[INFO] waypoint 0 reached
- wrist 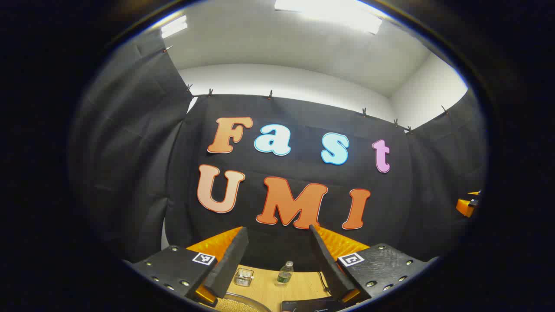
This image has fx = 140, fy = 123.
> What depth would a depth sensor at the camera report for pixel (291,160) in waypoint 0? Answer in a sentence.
I'd estimate 78.2 centimeters.
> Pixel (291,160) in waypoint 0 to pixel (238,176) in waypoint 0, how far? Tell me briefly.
About 31.5 centimeters.
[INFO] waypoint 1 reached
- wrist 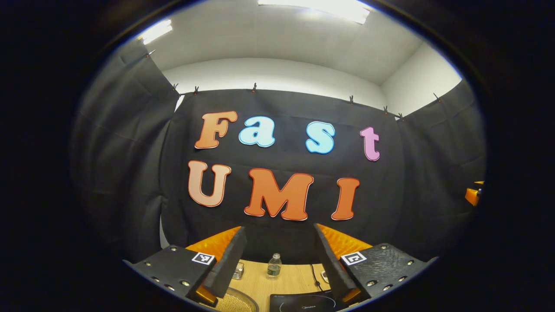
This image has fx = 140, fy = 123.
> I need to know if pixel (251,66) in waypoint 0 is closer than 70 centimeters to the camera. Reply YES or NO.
NO
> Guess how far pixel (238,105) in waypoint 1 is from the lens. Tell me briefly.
About 88.3 centimeters.
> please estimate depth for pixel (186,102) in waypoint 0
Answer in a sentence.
The camera is 83.0 centimeters from pixel (186,102) in waypoint 0.
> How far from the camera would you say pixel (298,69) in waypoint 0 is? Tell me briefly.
Roughly 162.7 centimeters.
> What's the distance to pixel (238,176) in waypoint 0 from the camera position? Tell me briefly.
74.0 centimeters or so.
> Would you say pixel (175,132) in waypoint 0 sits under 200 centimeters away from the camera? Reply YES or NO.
YES
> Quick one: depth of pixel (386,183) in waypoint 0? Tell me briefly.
Maybe 71.9 centimeters.
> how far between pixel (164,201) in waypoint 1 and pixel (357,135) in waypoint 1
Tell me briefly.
Estimated: 139.9 centimeters.
